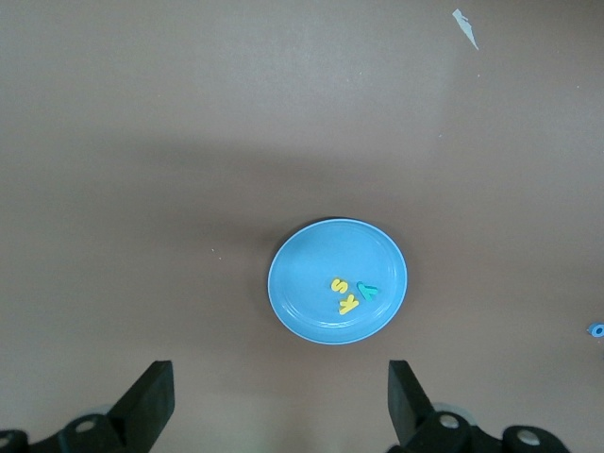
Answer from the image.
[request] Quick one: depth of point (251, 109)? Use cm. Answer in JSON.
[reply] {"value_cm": 44.9}
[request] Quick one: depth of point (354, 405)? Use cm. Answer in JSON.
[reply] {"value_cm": 59.0}
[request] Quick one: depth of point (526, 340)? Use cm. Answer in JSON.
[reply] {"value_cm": 56.2}
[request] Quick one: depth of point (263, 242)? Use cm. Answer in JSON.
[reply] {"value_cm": 50.0}
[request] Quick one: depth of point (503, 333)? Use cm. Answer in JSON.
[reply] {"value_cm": 55.7}
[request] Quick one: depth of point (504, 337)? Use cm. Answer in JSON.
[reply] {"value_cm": 56.0}
